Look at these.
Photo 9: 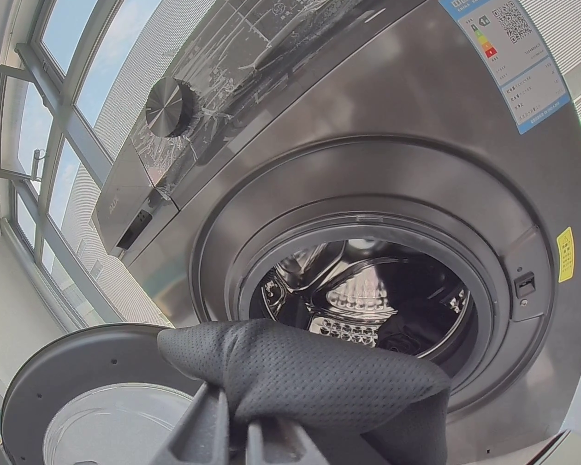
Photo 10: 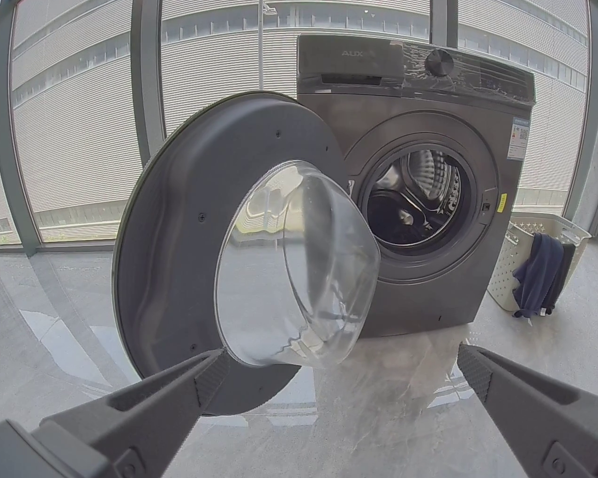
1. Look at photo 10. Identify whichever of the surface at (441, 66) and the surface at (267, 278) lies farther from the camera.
The surface at (441, 66).
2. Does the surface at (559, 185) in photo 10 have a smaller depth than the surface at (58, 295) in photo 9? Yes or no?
Yes.
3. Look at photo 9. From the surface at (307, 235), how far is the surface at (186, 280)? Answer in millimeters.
~192 mm.
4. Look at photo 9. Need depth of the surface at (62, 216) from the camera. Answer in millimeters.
~1684 mm.
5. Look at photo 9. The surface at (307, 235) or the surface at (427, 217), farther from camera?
The surface at (307, 235).
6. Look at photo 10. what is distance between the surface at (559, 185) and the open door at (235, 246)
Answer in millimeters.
~2359 mm.
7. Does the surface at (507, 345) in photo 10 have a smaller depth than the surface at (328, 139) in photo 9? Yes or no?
No.
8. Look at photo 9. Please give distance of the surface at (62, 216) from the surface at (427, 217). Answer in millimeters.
~2781 mm.
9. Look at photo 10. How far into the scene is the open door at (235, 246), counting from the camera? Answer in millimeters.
~239 mm.
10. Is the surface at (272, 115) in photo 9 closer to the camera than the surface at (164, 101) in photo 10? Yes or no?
Yes.
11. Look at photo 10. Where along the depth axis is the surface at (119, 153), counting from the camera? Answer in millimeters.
~1161 mm.
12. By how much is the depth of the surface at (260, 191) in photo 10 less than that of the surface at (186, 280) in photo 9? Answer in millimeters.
58 mm.
